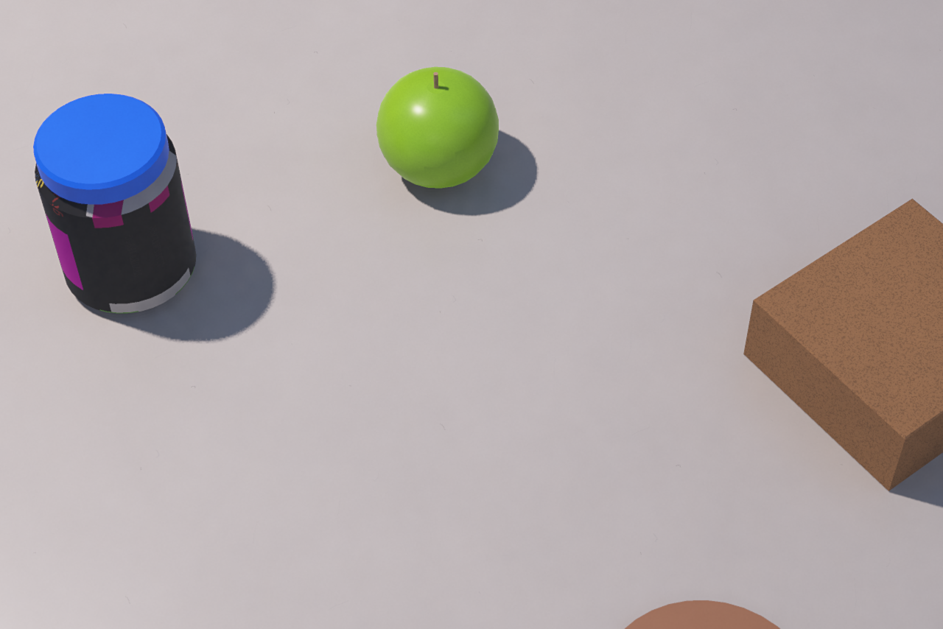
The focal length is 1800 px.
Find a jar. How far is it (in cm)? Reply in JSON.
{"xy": [114, 202], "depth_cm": 89.4}
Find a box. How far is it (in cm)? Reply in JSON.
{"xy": [864, 342], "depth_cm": 88.6}
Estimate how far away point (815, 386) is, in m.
0.896
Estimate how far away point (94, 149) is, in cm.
89.6
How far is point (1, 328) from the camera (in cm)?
95.7
